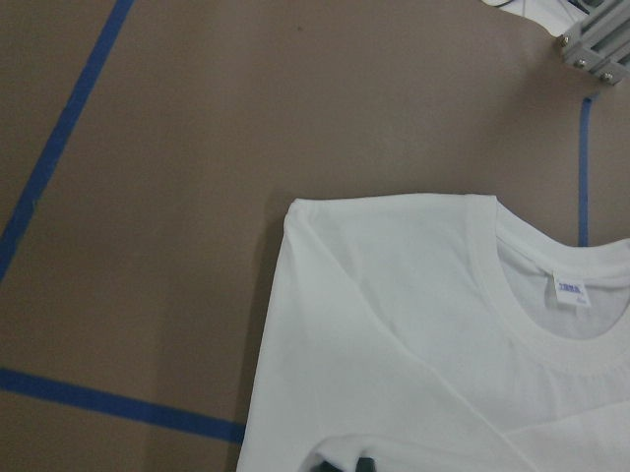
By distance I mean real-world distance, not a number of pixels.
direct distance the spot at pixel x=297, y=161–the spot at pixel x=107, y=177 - 124 mm
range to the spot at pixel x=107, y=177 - 281 mm
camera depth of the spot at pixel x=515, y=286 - 349 mm
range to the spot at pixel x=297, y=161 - 324 mm
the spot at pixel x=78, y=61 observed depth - 296 mm
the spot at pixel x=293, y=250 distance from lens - 303 mm
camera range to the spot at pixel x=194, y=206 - 292 mm
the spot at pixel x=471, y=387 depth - 312 mm
